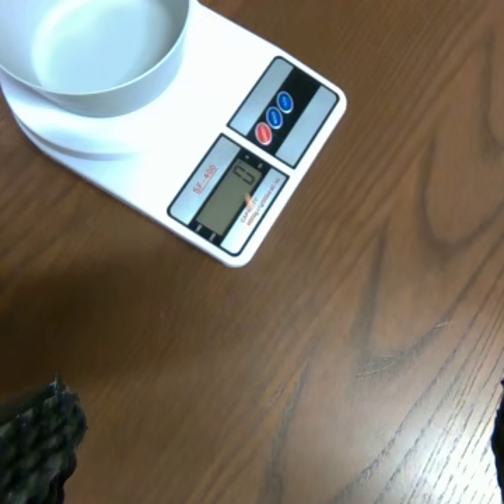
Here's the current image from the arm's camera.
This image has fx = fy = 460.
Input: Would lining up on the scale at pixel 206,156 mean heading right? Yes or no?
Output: no
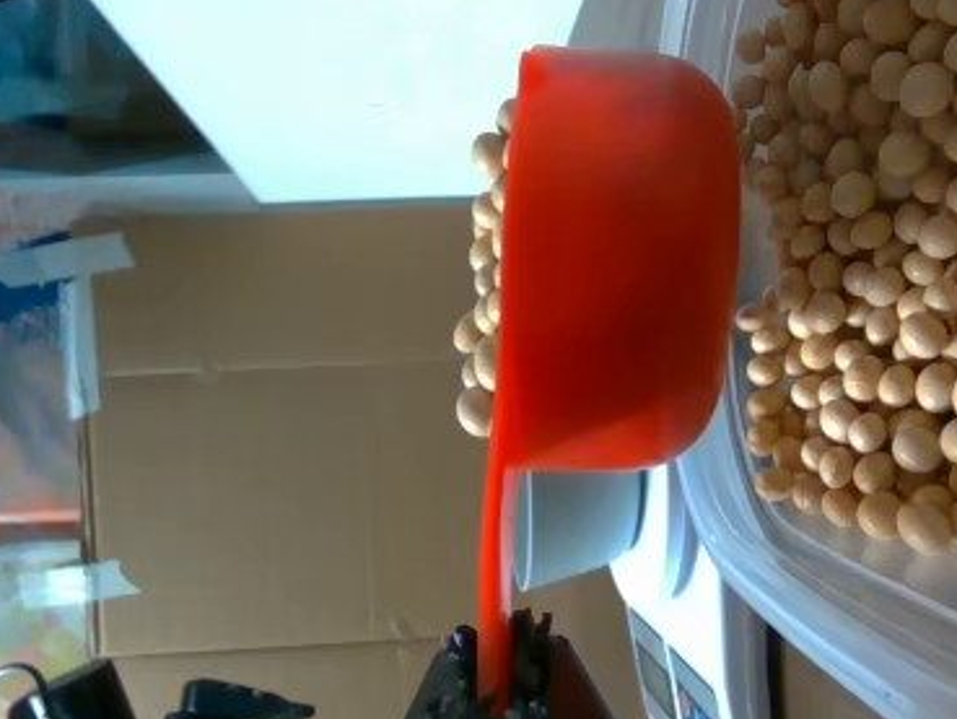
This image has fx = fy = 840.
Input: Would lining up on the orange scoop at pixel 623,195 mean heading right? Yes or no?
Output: yes
